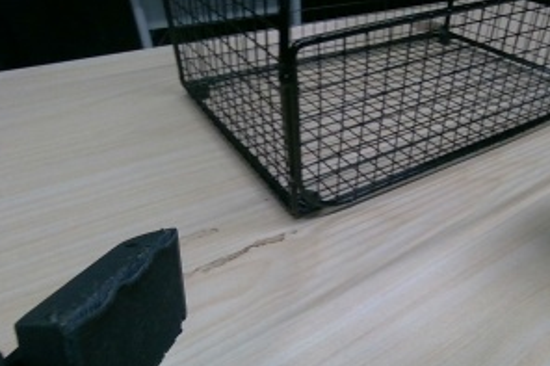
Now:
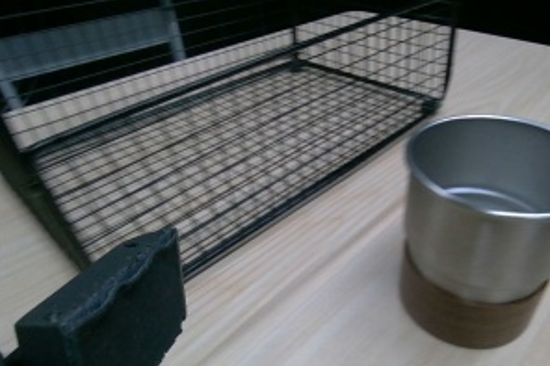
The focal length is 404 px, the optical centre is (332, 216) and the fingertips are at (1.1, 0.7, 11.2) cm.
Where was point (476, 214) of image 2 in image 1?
out of view
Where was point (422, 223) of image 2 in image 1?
out of view
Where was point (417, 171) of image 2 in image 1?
out of view
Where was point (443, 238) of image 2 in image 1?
out of view
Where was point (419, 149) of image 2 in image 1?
out of view
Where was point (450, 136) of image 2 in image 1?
out of view
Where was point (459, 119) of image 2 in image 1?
out of view
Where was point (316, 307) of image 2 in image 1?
[479, 250]
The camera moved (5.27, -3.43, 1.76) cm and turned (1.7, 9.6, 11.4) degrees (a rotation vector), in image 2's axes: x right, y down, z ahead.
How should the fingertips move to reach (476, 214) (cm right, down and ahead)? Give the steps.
Same point in image 1: out of view, so can't triangulate
Depth ≈ 13.6 cm
Right of the camera = (x - centre x) · depth / focal length = (476 - 332) · 13.6 / 404 = 4.8 cm
Down from the camera = (y - centre y) · depth / focal length = (214 - 216) · 13.6 / 404 = -0.1 cm
From the fingertips = (right, down, depth) - fingertips = (4.8, -0.1, 13.6) - (1.1, 0.7, 11.2) = (3.7, -0.8, 2.4) cm
Is that point where the fingertips would close? no
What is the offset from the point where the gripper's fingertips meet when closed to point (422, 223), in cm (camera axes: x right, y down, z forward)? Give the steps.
Same point in image 1: out of view, so can't triangulate
Depth ≈ 15.9 cm
Right of the camera = (x - centre x) · depth / focal length = (422 - 332) · 15.9 / 404 = 3.5 cm
Down from the camera = (y - centre y) · depth / focal length = (223 - 216) · 15.9 / 404 = 0.3 cm
From the fingertips = (right, down, depth) - fingertips = (3.5, 0.3, 15.9) - (1.1, 0.7, 11.2) = (2.4, -0.4, 4.7) cm
Is that point where the fingertips would close? no
